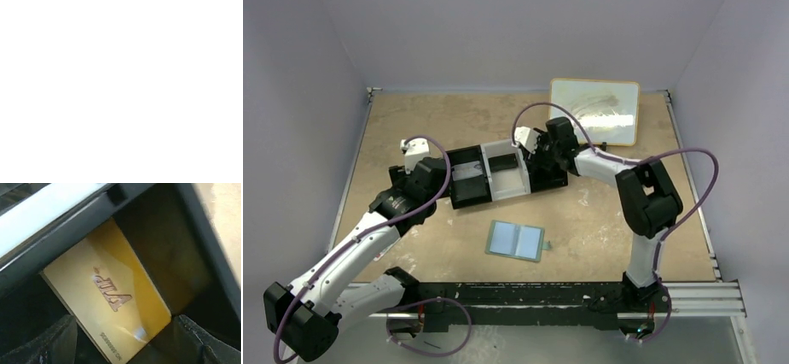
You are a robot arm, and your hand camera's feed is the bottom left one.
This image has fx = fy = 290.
Between the gold card at (108, 294) and the spot at (28, 184), which is further from where the shot was taken?
A: the spot at (28, 184) B: the gold card at (108, 294)
=> B
Distance of the spot at (30, 330) from the lens?
A: 172 millimetres B: 18 millimetres C: 82 millimetres D: 39 millimetres
=> A
Quick one: the spot at (74, 321) nearer the lens than the spot at (53, 320)?
A: Yes B: No
=> A
Tell me how far into the scene the spot at (195, 332) sits, measured from the camera.
A: 29 millimetres B: 14 millimetres C: 57 millimetres D: 115 millimetres
=> D
Say the depth of the spot at (150, 357).
A: 800 millimetres B: 1630 millimetres C: 392 millimetres D: 193 millimetres
=> D
Find the depth of the spot at (187, 271).
A: 158 millimetres B: 93 millimetres C: 32 millimetres D: 55 millimetres
=> A
how far is it the spot at (195, 332) to the gold card at (108, 294)
A: 36 millimetres B: 54 millimetres C: 125 millimetres D: 82 millimetres
=> D
